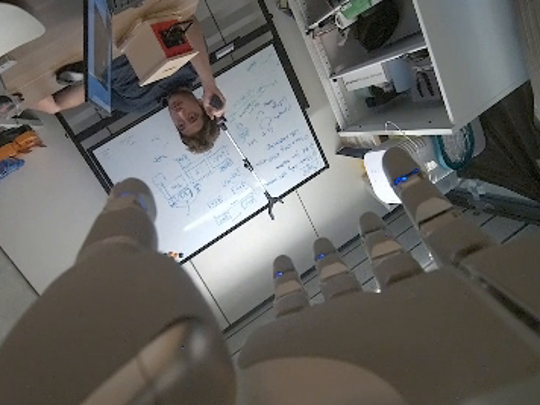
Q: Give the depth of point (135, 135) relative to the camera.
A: It's 72.2 inches away.
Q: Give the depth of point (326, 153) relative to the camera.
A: It's 95.5 inches away.
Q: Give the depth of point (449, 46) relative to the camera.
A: It's 53.0 inches away.
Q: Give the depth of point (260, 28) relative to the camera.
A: It's 75.5 inches away.
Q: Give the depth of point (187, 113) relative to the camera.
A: It's 61.2 inches away.
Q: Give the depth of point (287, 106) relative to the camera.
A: It's 80.4 inches away.
